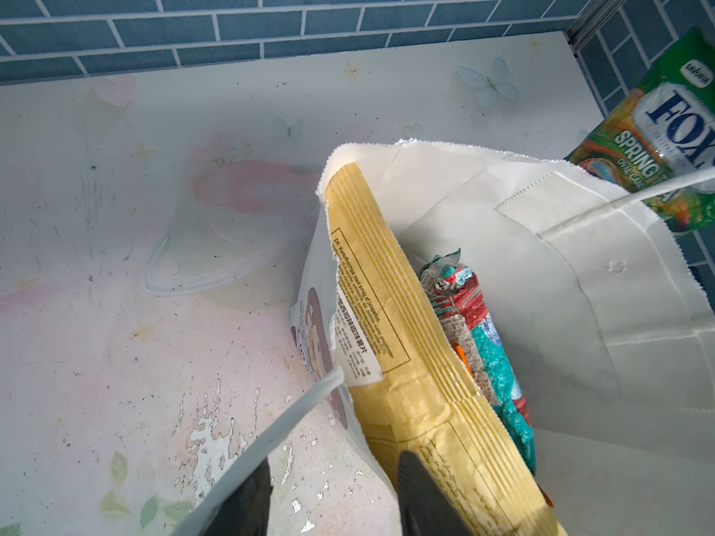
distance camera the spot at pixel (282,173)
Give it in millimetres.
Maybe 429 millimeters.
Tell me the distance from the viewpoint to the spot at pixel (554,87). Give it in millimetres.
I'd estimate 618 millimeters.
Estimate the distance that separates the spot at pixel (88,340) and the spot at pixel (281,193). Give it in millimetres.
Looks like 284 millimeters.
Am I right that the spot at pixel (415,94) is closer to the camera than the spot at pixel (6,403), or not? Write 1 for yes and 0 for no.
0
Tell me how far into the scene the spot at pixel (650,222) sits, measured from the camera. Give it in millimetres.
It's 161 millimeters away.
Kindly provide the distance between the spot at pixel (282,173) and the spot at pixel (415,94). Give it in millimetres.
Just about 267 millimeters.
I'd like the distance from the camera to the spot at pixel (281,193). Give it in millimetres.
420 millimeters, roughly.
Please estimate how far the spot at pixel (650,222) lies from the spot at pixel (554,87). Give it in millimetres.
About 583 millimeters apart.
